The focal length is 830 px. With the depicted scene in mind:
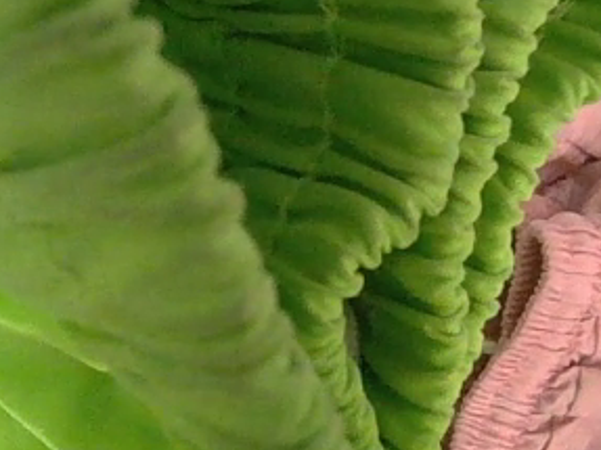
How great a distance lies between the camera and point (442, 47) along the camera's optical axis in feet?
0.224

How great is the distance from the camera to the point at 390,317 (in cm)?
8.1

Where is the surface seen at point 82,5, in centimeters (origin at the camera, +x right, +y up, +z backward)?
(-1.3, 1.3, -4.8)

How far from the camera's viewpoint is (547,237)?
0.930 ft

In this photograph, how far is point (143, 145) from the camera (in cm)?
5.1

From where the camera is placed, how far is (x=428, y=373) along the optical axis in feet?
0.262

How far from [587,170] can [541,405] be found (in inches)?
3.80

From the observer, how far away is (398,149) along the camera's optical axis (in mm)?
70

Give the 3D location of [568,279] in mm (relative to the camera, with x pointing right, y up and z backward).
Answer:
(93, -19, -284)

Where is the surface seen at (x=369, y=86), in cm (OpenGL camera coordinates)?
(0.6, 1.2, -7.0)

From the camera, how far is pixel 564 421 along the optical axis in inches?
12.34

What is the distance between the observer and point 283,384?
0.056 meters

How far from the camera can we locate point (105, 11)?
0.159 feet
